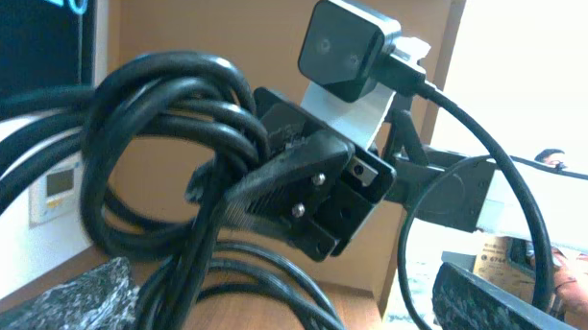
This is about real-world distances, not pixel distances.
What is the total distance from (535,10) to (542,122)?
620mm

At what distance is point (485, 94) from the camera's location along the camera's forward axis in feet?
5.947

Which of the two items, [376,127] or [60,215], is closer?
[376,127]

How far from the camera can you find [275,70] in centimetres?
79.7

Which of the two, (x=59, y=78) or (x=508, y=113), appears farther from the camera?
(x=508, y=113)

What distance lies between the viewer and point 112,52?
0.831 meters

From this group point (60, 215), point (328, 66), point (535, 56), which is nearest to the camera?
point (328, 66)

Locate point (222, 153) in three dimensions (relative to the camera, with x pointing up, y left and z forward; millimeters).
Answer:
(5, 29, 125)

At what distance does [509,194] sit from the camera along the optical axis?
243 millimetres

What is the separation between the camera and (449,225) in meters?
0.251

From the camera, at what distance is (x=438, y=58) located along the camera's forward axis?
0.732 m

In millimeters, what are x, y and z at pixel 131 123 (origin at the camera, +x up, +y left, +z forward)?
(13, 52, 99)

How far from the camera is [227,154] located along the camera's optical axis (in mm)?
126

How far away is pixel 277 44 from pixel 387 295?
2.401ft

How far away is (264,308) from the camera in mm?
725

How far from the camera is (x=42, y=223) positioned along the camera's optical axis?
690mm

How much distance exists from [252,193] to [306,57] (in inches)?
3.44

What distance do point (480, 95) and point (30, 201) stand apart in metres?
2.076

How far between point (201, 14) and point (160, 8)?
0.110 meters

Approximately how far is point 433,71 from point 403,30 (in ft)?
0.397

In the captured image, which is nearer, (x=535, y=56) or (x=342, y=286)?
(x=342, y=286)

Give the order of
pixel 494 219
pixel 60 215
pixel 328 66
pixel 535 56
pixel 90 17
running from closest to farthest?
pixel 328 66, pixel 494 219, pixel 60 215, pixel 90 17, pixel 535 56

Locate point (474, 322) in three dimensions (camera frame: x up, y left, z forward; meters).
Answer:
(-0.041, -0.047, 0.080)
